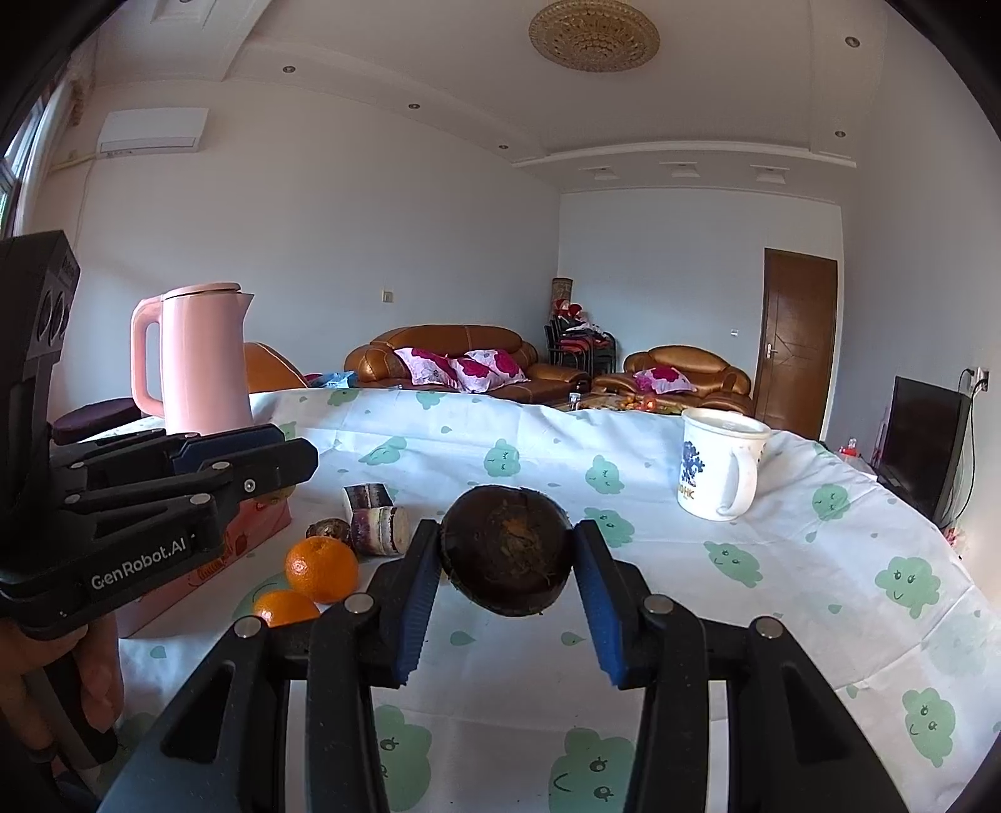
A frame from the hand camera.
Prompt: Suppose a pointer is wrongly resting on the orange fruit at pixel <321, 566> instead of the white mug. To fix it, should it slide right or left in the picture?
Response: right

Prompt: False or true: the orange fruit at pixel <321, 566> is not larger than the white mug in real life?
Response: true

Prompt: Suppose you set the white mug and the dark brown round fruit at pixel <505, 540> one over the other. Which one could be fully concealed beneath the other, the white mug or the dark brown round fruit at pixel <505, 540>?
Response: the dark brown round fruit

Prompt: Suppose someone stood far beyond both objects, looking straight back toward the camera. Which would be nearer to them, the orange fruit at pixel <321, 566> or the dark brown round fruit at pixel <505, 540>?
Response: the orange fruit

Prompt: If the image were flipped vertically, which would be further left, the white mug or the orange fruit at pixel <321, 566>?
Response: the orange fruit

Prompt: If the white mug gets picked up only if it is not farther from the camera than the orange fruit at pixel <321, 566>, does the white mug get picked up?
Response: no

